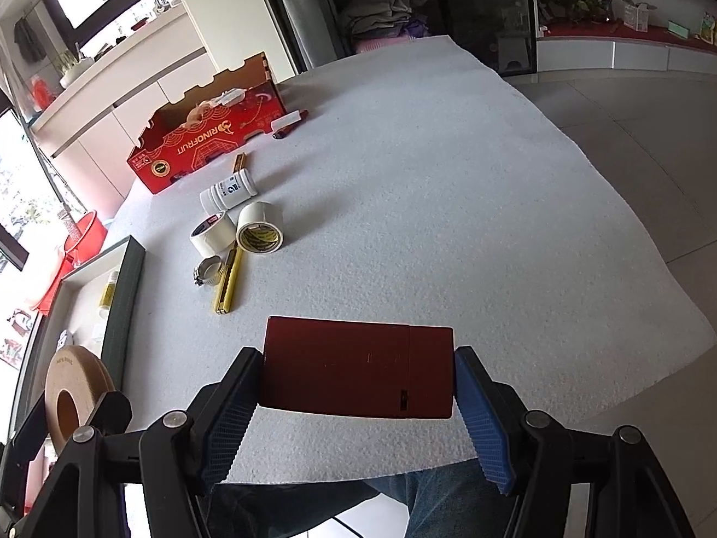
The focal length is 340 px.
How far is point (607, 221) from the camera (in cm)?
25.3
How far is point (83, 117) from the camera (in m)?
1.058
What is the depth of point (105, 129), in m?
1.139
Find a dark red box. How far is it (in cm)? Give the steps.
Pixel: (343, 365)
Edge pixels: (355, 417), (361, 322)
Size in pixels = √((361 − 355)² + (417 − 322)²) = 95 px
Actual size ≈ 3.2 cm
Distance from the camera = focal length × actual size / size in pixels = 340 × 3.2 / 95 = 11.5 cm
